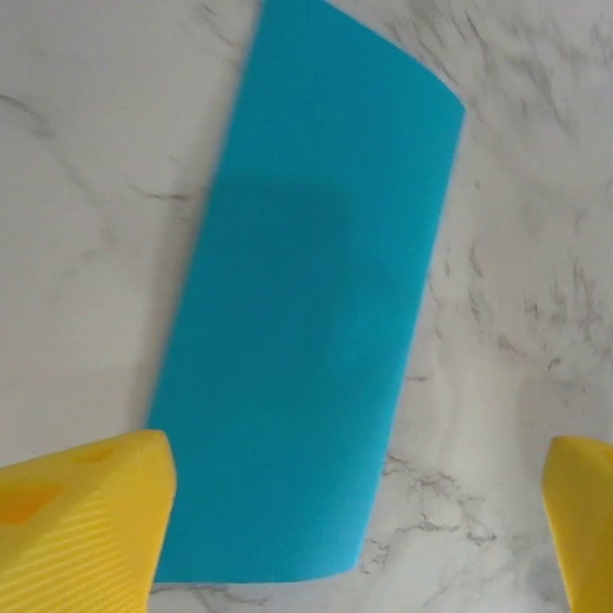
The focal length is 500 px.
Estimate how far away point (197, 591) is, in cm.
16.5
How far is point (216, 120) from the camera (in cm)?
15.2
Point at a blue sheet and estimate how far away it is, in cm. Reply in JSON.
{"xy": [285, 363], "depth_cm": 16.9}
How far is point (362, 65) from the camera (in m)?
0.18
